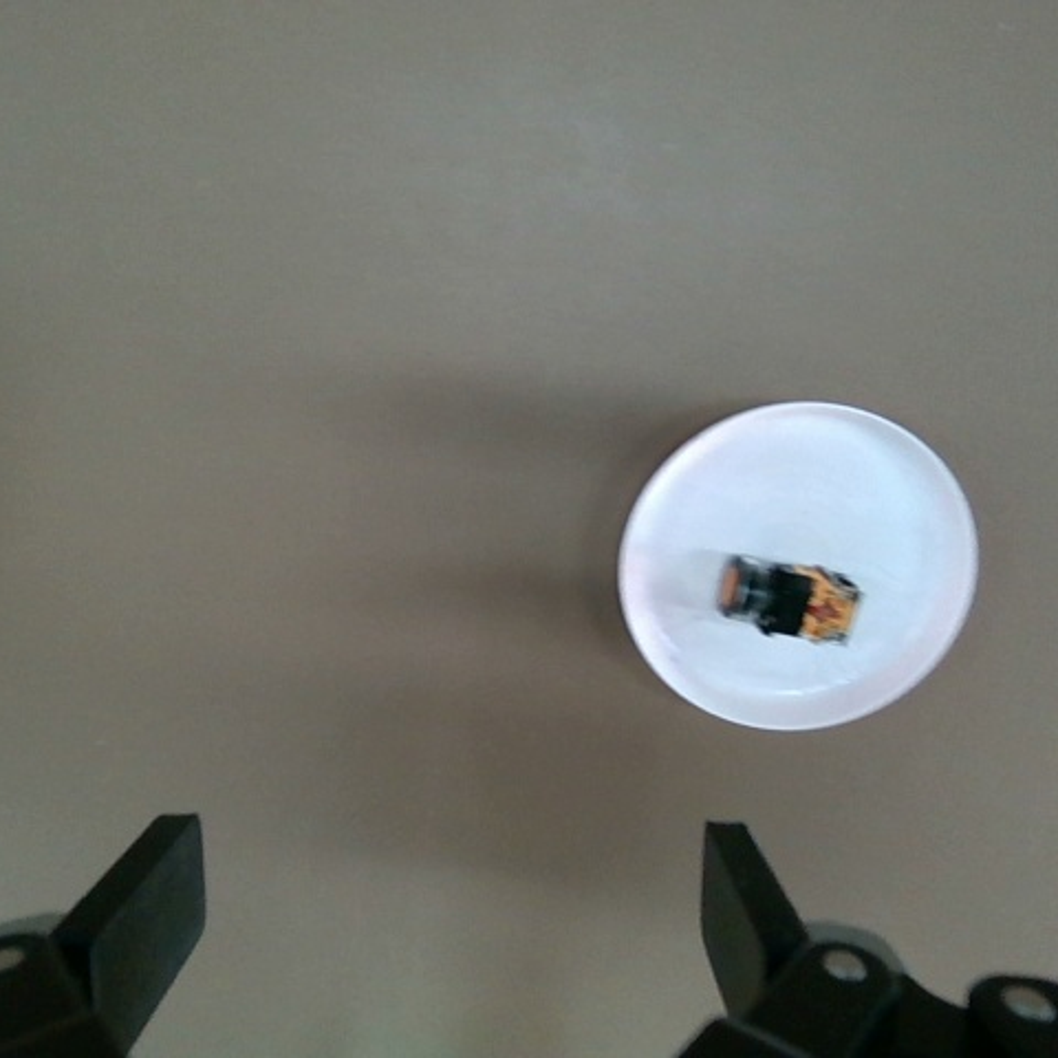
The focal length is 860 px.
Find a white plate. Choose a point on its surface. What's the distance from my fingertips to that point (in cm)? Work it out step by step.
Where the fingertips would meet: at (460, 843), depth ≈ 16.4 cm
White plate: at (832, 486), depth ≈ 45.7 cm
Ahead = object depth - fingertip depth = 45.7 - 16.4 = 29.3 cm
Right of the fingertips ≈ 18.0 cm
Down from the fingertips ≈ -8.5 cm
Total distance = √(ahead² + right² + down²) = √(29.3² + 18.0² + (-8.5)²) = 35.4 cm
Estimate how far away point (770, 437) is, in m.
0.45
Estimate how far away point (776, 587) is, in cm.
45.2
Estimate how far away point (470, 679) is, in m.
0.51
